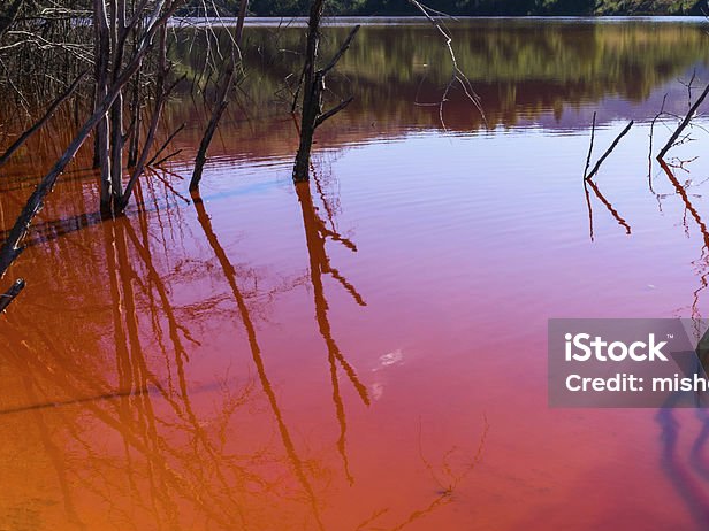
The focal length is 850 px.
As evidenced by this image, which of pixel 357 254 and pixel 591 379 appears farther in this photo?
pixel 357 254

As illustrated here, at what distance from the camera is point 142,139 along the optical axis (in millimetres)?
18591

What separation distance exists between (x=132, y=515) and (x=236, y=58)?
756 cm

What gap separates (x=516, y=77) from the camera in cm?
2855

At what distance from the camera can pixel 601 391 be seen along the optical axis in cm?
600

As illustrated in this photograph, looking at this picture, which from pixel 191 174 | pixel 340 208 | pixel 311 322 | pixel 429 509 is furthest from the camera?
pixel 191 174

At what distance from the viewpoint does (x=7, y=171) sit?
579 inches

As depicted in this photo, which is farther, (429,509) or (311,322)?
(311,322)

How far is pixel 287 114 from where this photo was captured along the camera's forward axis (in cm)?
2144

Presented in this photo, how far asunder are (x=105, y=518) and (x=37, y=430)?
4.38 feet

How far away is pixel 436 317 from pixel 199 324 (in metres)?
2.13

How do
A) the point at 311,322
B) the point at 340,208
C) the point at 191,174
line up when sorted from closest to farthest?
1. the point at 311,322
2. the point at 340,208
3. the point at 191,174

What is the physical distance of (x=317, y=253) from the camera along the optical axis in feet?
32.3

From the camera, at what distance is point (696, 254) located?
9.10m

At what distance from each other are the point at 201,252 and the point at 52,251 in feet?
5.42

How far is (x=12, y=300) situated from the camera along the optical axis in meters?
8.13

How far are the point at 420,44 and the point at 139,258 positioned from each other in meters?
37.2

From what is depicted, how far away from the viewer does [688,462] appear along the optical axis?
4.96 m

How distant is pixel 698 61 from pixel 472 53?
1042 cm

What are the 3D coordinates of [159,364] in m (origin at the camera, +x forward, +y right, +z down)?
(6.89, -1.51, 0.77)

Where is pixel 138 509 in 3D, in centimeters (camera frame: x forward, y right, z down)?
(481, -116, 132)

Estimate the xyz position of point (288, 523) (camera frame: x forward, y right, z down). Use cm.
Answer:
(463, -34, 137)
